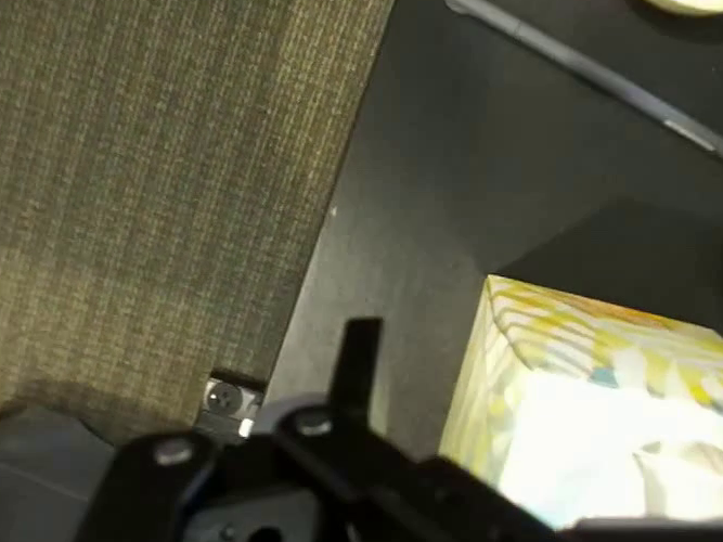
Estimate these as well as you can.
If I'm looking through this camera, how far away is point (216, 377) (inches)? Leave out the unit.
46.0
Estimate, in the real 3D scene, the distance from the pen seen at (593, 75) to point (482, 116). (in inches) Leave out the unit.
2.0
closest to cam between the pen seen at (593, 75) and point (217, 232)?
pen seen at (593, 75)
